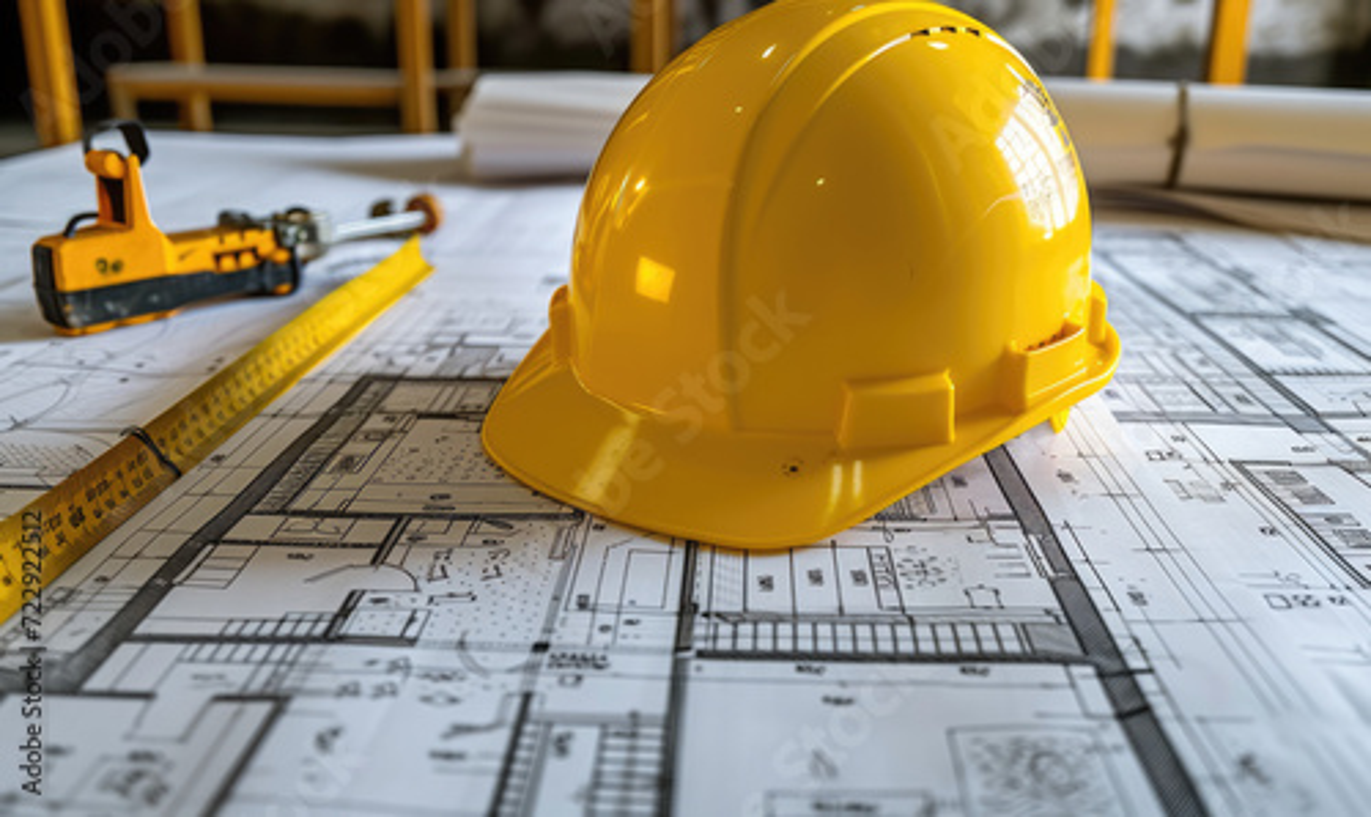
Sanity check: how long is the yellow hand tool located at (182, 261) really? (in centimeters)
22.7
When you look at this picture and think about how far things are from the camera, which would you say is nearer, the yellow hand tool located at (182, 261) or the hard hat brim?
hard hat brim
